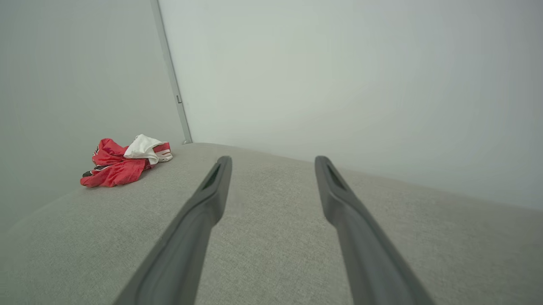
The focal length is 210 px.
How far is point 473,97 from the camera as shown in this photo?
426 millimetres

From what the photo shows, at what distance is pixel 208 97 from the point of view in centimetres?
87.9

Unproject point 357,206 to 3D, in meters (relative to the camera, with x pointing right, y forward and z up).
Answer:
(0.032, 0.074, -0.020)

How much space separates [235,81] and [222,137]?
0.266 metres

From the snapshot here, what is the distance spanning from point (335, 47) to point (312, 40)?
6.9cm

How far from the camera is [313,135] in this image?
665 millimetres

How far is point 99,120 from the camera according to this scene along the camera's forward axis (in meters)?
0.726

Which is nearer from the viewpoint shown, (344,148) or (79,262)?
(79,262)

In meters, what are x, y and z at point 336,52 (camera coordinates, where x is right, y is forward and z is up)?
(0.175, 0.547, 0.262)

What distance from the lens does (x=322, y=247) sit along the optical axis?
0.262 m

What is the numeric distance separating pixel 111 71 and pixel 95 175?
48.2cm

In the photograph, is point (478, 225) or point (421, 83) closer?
point (478, 225)

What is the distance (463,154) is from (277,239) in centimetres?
49.3

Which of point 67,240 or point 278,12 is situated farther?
point 278,12

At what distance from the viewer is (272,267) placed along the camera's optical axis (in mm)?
241

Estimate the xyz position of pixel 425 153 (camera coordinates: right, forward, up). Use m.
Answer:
(0.390, 0.510, -0.006)

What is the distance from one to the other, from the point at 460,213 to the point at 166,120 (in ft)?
3.362

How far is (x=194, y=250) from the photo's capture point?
68 mm

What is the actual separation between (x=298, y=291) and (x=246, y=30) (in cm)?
71.5

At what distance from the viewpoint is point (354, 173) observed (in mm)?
440

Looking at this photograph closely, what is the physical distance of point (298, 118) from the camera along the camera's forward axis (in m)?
0.675

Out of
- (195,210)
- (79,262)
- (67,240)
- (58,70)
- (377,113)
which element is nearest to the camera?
(195,210)

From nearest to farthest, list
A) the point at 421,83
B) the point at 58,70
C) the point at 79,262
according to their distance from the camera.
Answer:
the point at 79,262
the point at 421,83
the point at 58,70
